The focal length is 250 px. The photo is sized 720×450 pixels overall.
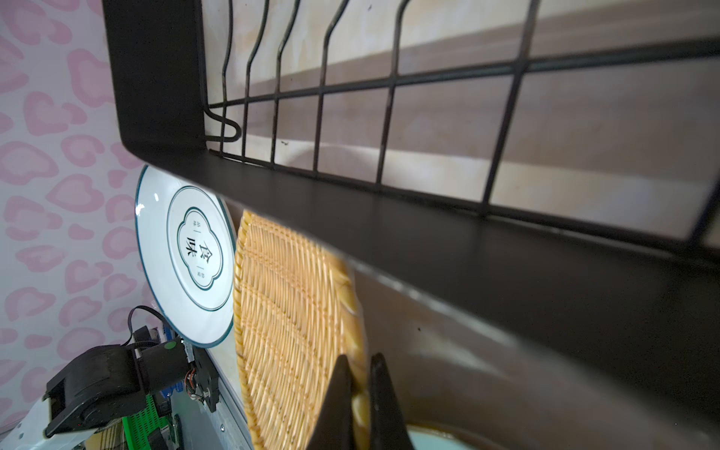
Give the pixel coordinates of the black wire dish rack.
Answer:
(428, 233)

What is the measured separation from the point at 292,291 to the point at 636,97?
0.162 metres

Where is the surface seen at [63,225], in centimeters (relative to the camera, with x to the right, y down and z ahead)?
(-58.8, -0.2, 50.2)

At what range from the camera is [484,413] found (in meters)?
0.098

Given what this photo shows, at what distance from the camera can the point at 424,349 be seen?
114 mm

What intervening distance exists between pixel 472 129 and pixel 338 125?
2.57 inches

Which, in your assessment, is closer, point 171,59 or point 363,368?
point 363,368

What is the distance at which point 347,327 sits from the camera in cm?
8.6

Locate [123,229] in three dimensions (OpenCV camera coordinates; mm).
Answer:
(-530, 6, 568)

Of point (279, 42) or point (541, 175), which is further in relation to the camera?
point (279, 42)

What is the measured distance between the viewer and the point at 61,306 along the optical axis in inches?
20.86

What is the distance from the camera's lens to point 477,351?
0.319 feet

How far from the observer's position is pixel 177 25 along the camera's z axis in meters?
0.167

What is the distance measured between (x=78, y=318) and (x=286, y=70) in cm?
75.3

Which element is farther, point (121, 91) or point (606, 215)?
point (121, 91)

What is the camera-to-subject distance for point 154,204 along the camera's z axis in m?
0.273

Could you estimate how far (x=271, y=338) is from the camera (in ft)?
0.594

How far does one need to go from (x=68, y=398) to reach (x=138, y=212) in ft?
0.762
